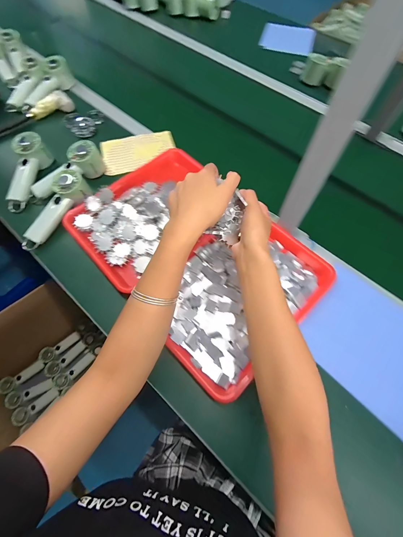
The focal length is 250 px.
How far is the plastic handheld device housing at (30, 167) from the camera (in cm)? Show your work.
Edge pixels: (28, 131), (19, 212)
Real size ≈ 20.0 cm
Size in pixels = sqrt((28 - 19)^2 + (212 - 131)^2) = 81 px
Distance from the camera = focal length * real size / size in pixels = 250 * 20.0 / 81 = 61.7 cm
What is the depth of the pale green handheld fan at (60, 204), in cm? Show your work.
Edge pixels: (84, 179), (21, 245)
Real size ≈ 20.5 cm
Size in pixels = sqrt((84 - 21)^2 + (245 - 179)^2) = 91 px
Distance from the camera = focal length * real size / size in pixels = 250 * 20.5 / 91 = 56.3 cm
